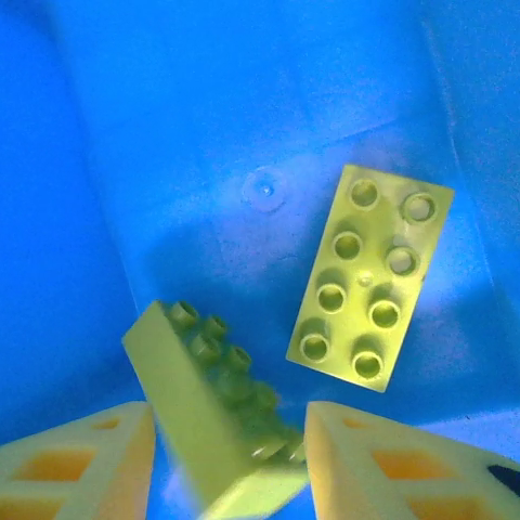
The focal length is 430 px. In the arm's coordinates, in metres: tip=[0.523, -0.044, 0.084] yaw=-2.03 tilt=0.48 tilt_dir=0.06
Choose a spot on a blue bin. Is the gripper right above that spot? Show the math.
Blue bin: pixel (15, 161)
Going straight down, the gripper lands at: (272, 351)
Offset right in the picture ≈ -0.075 m
Offset up in the picture ≈ 0.067 m
Picture right, in the arm's axes = (cos(yaw), sin(yaw)) = (cos(-2.03), sin(-2.03)) = (-0.443, -0.896)
Picture up, in the arm's axes = (-sin(yaw), cos(yaw)) = (0.896, -0.443)
Move = offset right × picture right + offset up × picture up = -0.075 × (-0.443, -0.896) + 0.067 × (0.896, -0.443) = (0.093, 0.038) m
Goal = tip + move = (0.523, -0.044) + (0.093, 0.038) = (0.616, -0.006) m
Length of the move = √(0.093² + 0.038²) = 0.100 m
Lined up (within 0.02 m)? 0.100 ≥ 0.02, so no
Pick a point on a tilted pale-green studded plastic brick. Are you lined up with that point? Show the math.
Tilted pale-green studded plastic brick: pixel (210, 412)
Going straight down, the gripper lands at: (272, 351)
Offset right in the picture ≈ -0.012 m
Offset up in the picture ≈ -0.008 m
Picture right, in the arm's axes = (cos(yaw), sin(yaw)) = (cos(-2.03), sin(-2.03)) = (-0.443, -0.896)
Picture up, in the arm's axes = (-sin(yaw), cos(yaw)) = (0.896, -0.443)
Move = offset right × picture right + offset up × picture up = -0.012 × (-0.443, -0.896) + (-0.008) × (0.896, -0.443) = (-0.002, 0.014) m
Goal = tip + move = (0.523, -0.044) + (-0.002, 0.014) = (0.521, -0.030) m
Length of the move = √((-0.002)² + 0.014²) = 0.014 m
Lined up (within 0.02 m)? 0.014 < 0.02, so yes
